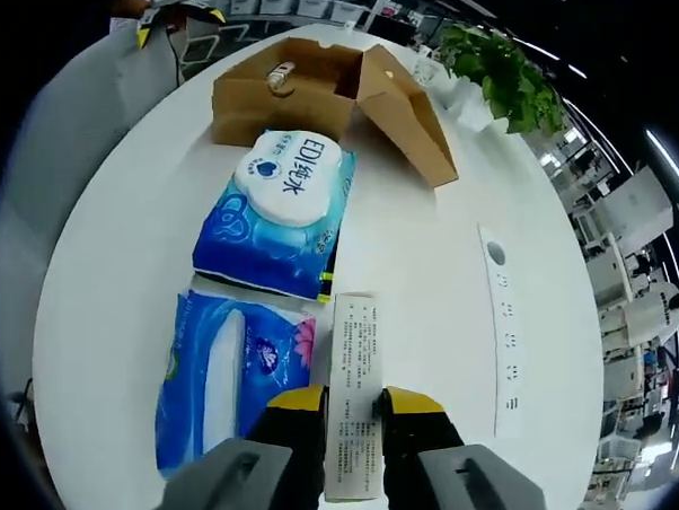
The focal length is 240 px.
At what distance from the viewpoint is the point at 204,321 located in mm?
110

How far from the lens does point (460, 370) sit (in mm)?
199

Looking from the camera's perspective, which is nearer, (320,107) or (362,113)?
(320,107)

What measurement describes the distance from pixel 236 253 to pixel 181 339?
0.065 meters

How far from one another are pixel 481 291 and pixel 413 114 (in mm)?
350

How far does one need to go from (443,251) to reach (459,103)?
1.612 feet

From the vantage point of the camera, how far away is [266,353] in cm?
11.7

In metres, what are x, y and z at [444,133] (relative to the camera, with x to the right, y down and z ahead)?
(0.221, -0.269, 0.432)

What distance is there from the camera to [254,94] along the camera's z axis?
19.2 centimetres

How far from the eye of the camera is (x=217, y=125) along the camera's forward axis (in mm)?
223

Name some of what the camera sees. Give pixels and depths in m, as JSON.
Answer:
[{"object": "white round table", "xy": [412, 269], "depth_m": 0.238}, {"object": "open brown cardboard shoe box", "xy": [322, 94], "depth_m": 0.195}, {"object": "narrow white printed carton", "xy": [354, 372], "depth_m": 0.107}]

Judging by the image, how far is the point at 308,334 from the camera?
0.456ft

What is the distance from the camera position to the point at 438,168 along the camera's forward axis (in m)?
0.257

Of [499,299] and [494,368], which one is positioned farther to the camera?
[499,299]

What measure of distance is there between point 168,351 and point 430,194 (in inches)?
13.61

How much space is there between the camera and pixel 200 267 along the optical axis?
0.501ft

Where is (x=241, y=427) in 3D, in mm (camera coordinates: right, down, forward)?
(-53, 86, 91)

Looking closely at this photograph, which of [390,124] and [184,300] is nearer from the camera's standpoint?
[184,300]
